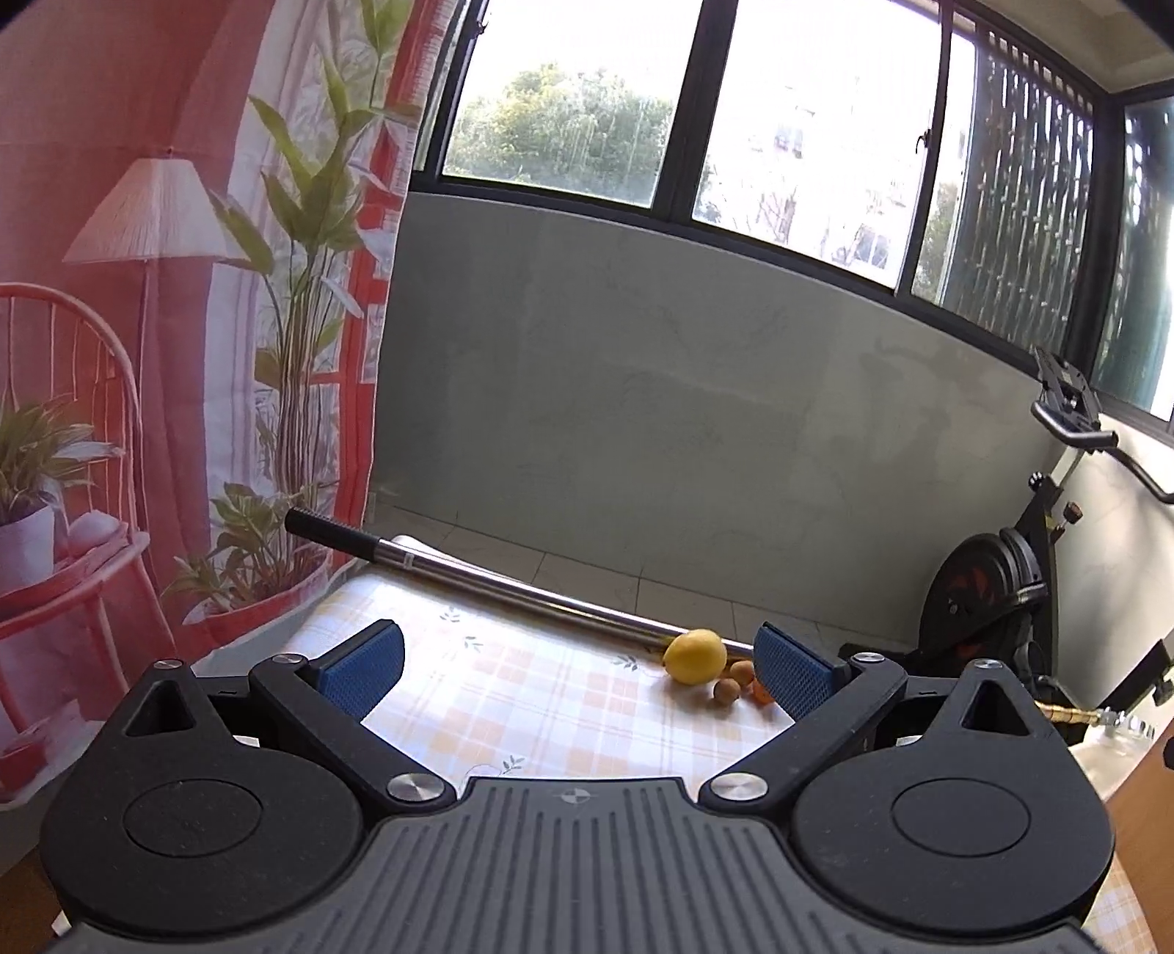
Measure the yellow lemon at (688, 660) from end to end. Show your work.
True size ≈ 6.1 cm
Edges: (668, 671), (723, 643)
Apparent size = sqrt((723 - 668)^2 + (671 - 643)^2) = 62 px
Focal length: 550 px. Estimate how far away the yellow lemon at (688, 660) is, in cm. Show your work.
Depth = focal length * true size / apparent size = 550 * 6.1 / 62 = 54.1 cm
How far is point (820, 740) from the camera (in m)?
0.069
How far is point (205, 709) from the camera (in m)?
0.068
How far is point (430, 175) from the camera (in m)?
1.420
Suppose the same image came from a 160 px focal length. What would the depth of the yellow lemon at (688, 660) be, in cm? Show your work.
Depth = focal length * true size / apparent size = 160 * 6.1 / 62 = 15.7 cm
